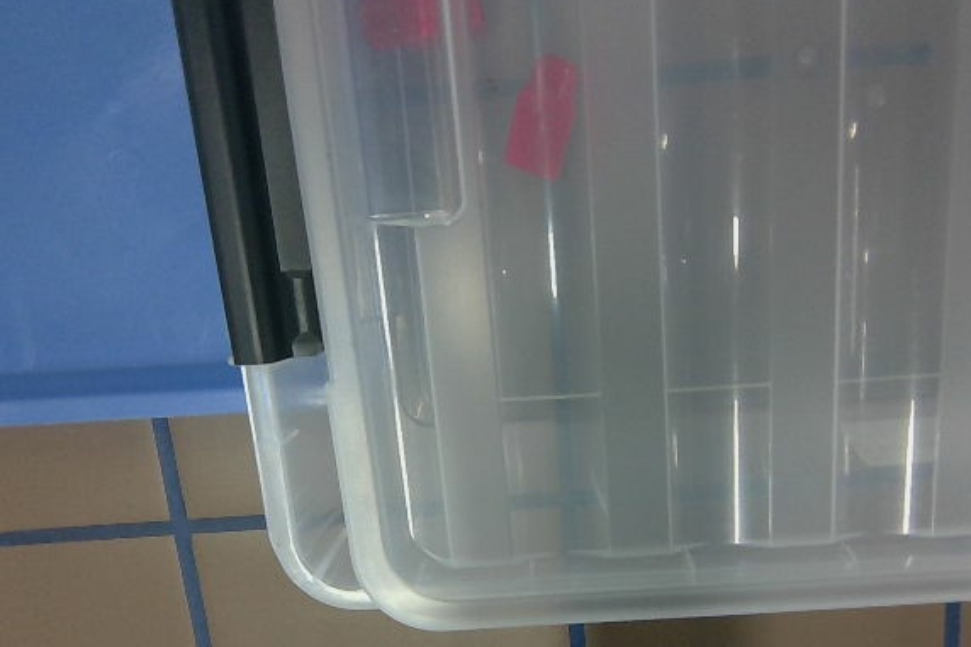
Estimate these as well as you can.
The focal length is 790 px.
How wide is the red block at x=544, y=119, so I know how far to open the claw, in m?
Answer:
0.020 metres
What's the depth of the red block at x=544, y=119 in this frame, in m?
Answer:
0.273 metres
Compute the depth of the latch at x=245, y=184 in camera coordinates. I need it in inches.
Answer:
10.3 inches
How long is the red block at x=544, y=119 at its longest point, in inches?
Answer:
1.6 inches
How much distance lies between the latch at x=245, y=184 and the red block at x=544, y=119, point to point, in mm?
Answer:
103 millimetres
